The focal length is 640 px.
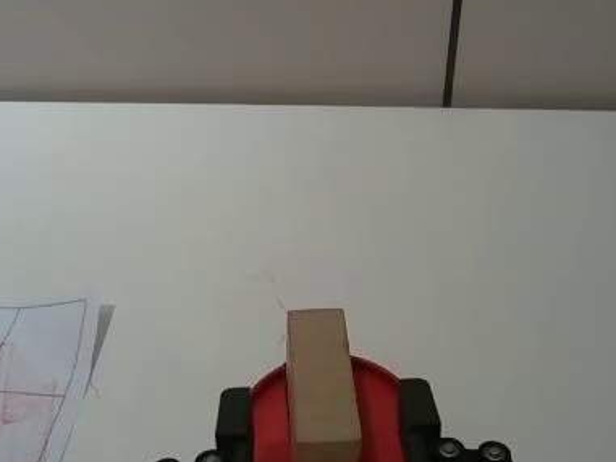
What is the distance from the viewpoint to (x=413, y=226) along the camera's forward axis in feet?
0.986

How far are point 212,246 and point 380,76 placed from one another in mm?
141

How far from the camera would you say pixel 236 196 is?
0.317 m

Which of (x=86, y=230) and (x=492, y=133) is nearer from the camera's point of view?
(x=86, y=230)

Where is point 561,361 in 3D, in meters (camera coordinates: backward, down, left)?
(-0.251, 0.052, -0.101)

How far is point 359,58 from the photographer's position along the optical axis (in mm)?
353

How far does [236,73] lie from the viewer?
0.365 m

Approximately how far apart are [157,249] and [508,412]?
0.552ft

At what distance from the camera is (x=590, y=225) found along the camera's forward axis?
29.7 cm

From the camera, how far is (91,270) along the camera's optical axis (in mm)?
288

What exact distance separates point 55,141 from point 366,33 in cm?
17.9

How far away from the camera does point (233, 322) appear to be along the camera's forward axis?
0.270 metres

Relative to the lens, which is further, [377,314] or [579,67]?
[579,67]

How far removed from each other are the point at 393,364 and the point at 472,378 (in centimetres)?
3.1

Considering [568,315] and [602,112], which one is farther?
[602,112]

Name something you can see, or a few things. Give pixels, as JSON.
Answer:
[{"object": "stamp", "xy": [320, 396]}]

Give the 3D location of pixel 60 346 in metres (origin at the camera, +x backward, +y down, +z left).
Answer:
(-0.265, 0.048, 0.103)

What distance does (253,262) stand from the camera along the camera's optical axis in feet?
0.953
